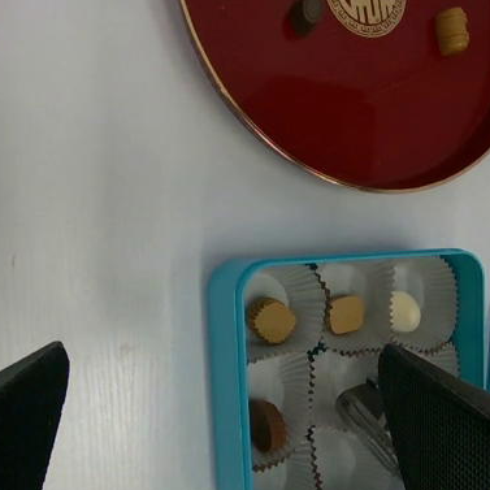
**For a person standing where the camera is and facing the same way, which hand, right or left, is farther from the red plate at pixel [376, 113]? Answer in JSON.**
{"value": "left"}

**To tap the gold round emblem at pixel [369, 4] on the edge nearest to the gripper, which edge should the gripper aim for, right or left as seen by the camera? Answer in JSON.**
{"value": "left"}

